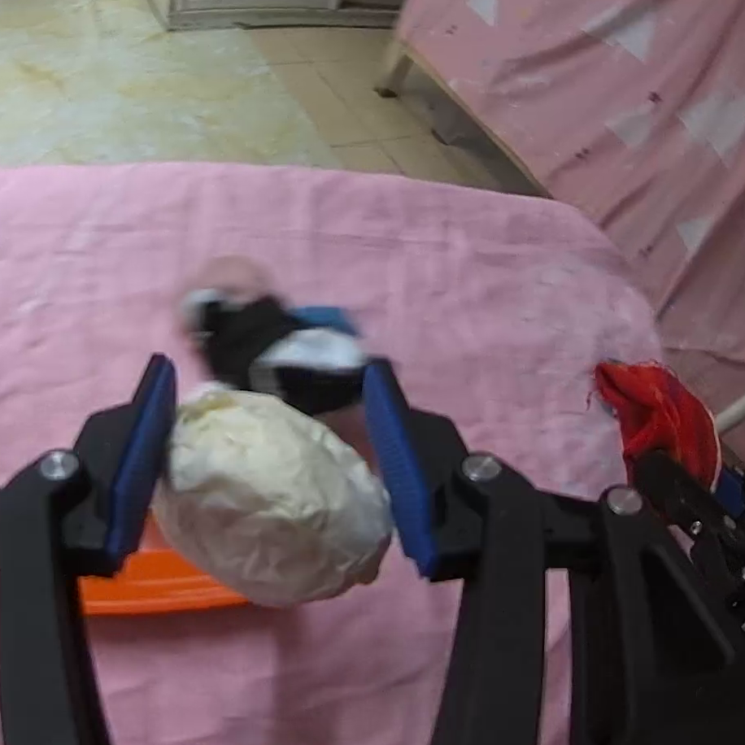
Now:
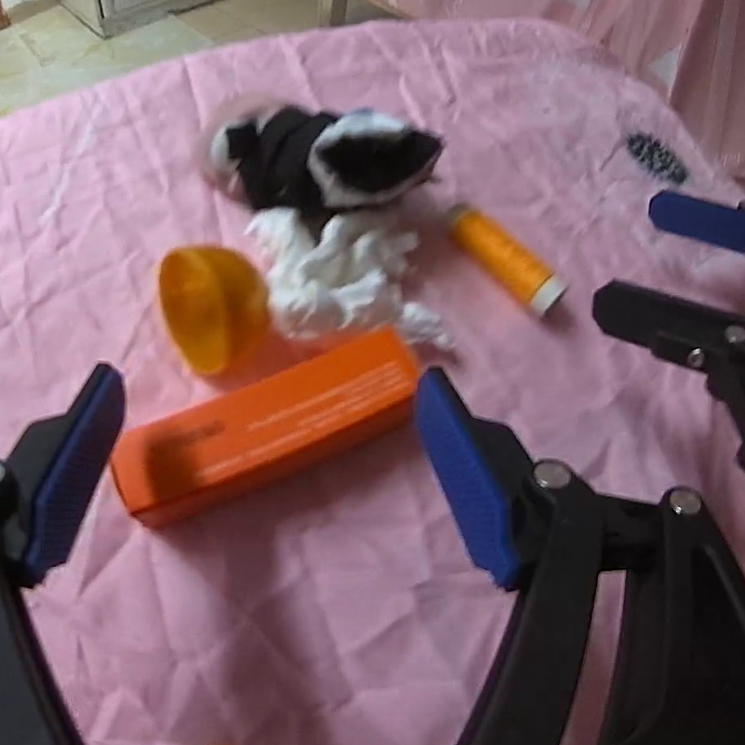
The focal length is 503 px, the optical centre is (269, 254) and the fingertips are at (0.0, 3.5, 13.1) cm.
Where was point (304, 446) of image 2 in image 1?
[163, 609]
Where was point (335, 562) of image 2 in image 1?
[179, 685]
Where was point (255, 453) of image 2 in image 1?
[131, 603]
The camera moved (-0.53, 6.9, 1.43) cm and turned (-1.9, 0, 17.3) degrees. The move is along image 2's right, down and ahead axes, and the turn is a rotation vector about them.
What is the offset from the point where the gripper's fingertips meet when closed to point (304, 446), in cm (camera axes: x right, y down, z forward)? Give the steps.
In image 1: (163, 609)
Lens distortion: too large to triangulate
Depth by eye ≈ 12.5 cm
Right of the camera ≈ 0.9 cm
Down from the camera ≈ 5.0 cm
Offset = (right, down, depth) − fingertips = (0.9, 5.0, 12.5) − (0.0, 3.5, 13.1) = (0.9, 1.5, -0.6) cm
Would closing now pinch that exact spot? maybe
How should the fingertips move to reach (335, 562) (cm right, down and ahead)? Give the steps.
In image 1: (179, 685)
Lens distortion: too large to triangulate
Depth by eye ≈ 12.4 cm
Right of the camera ≈ 1.9 cm
Down from the camera ≈ 8.9 cm
Offset = (right, down, depth) − fingertips = (1.9, 8.9, 12.4) − (0.0, 3.5, 13.1) = (1.9, 5.4, -0.7) cm
Would closing now pinch that exact spot? no
